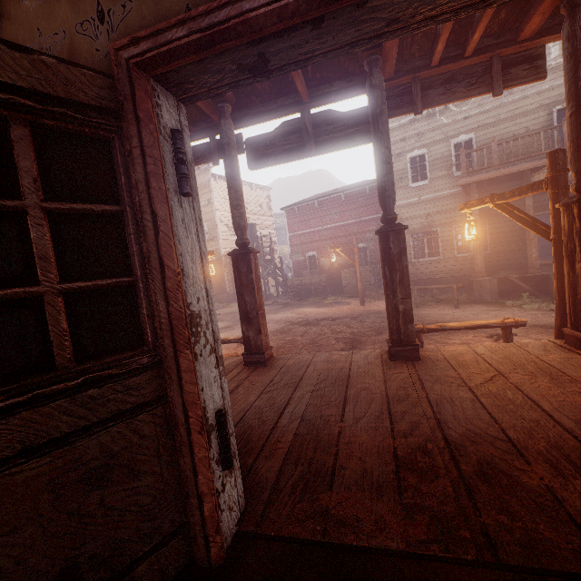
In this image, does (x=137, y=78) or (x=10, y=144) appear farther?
(x=10, y=144)

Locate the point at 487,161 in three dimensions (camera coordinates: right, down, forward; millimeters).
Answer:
(8910, -5838, 13109)

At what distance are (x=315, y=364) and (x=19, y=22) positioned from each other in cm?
373

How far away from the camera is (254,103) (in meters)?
4.39

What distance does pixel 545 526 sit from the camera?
1.31 m

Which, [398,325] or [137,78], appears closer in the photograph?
[137,78]

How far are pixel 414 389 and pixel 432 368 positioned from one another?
65cm

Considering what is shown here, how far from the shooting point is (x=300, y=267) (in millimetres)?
23047

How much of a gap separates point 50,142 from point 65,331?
3.38 ft

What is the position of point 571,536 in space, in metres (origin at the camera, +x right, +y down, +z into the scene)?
(1.21, 1.06, 1.25)

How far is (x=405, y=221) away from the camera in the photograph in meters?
15.4

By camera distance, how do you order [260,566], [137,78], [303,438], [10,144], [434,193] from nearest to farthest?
[137,78], [260,566], [10,144], [303,438], [434,193]

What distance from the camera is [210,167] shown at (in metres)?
24.4

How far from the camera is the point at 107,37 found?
1.31 metres

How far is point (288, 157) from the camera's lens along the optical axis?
4.48 metres

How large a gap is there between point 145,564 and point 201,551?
0.24 metres

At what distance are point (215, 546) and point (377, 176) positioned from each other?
370cm

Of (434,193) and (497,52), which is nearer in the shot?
(497,52)

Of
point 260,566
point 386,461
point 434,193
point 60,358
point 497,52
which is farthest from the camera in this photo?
point 434,193

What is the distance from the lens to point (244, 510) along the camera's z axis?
5.25 ft

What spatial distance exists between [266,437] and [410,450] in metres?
1.06

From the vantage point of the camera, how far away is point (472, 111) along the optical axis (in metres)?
13.2

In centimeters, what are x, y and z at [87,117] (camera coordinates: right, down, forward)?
(-79, -68, 113)
